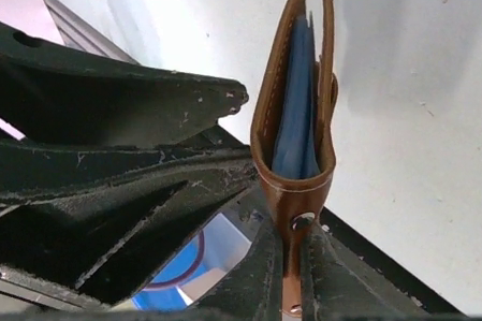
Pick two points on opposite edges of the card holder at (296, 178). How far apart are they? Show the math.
True size ~ 2.0 cm
Opposite edges: (251, 150), (334, 152)
Size in pixels = sqrt((334 - 251)**2 + (152 - 150)**2) = 83 px
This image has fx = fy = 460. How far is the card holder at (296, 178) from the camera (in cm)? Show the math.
Distance = focal length * true size / size in pixels = 460 * 2.0 / 83 = 11.1 cm
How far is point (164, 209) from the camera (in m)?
0.16
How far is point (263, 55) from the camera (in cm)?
25.6
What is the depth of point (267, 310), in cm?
7.8
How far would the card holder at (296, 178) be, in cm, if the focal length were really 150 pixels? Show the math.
Distance = focal length * true size / size in pixels = 150 * 2.0 / 83 = 3.6 cm
